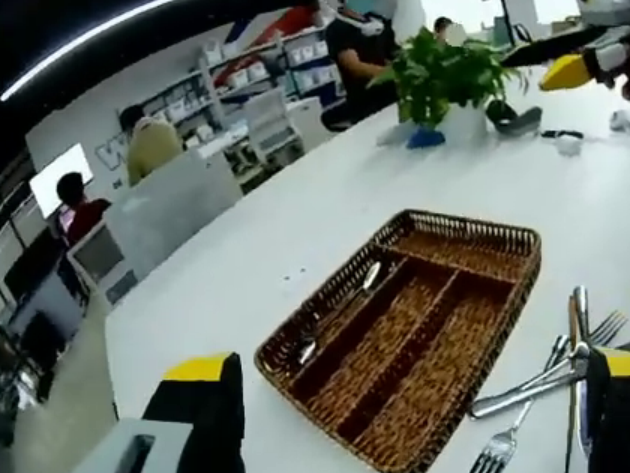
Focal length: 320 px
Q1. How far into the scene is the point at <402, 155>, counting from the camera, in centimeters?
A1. 85.8 cm

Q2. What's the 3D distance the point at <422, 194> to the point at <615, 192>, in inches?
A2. 15.8 in

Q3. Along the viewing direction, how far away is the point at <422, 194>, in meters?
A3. 0.640 m

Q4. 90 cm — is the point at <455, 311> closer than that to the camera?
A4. Yes

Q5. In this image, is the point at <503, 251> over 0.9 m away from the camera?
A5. No

